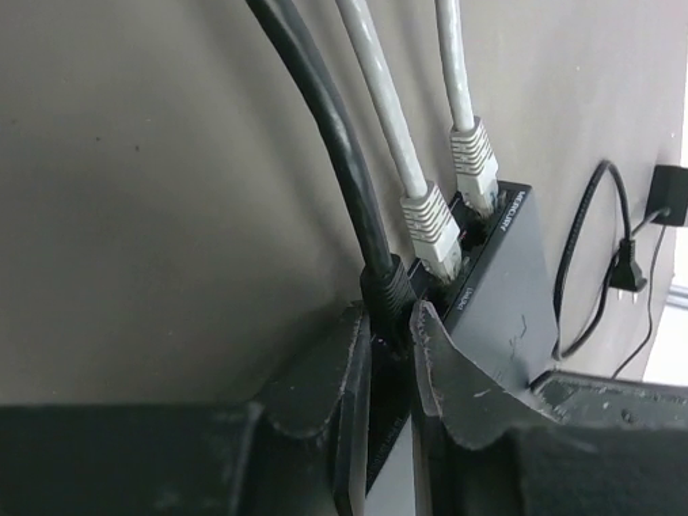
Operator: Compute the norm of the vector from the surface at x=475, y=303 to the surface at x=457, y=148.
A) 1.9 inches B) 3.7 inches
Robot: A)
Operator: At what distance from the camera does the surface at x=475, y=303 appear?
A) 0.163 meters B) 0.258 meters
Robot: A)
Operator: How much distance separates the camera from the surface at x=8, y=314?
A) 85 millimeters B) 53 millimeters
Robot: A)
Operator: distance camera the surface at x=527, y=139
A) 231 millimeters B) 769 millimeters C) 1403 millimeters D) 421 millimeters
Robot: A)
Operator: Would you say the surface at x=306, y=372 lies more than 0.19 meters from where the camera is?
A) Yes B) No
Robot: B)
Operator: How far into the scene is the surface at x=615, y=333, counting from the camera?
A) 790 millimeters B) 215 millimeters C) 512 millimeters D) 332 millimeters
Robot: C)
